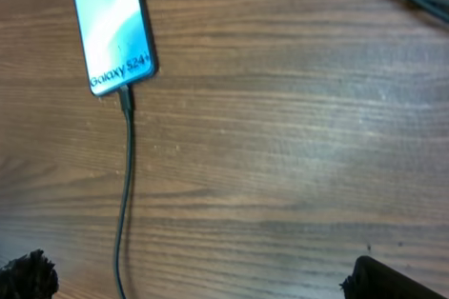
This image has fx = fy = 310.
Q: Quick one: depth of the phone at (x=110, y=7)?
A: 0.281 m.
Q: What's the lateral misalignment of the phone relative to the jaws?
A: Left 0.088 m.
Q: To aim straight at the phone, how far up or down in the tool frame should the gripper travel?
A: Up 0.080 m.
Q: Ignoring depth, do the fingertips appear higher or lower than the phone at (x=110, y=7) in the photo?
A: Lower.
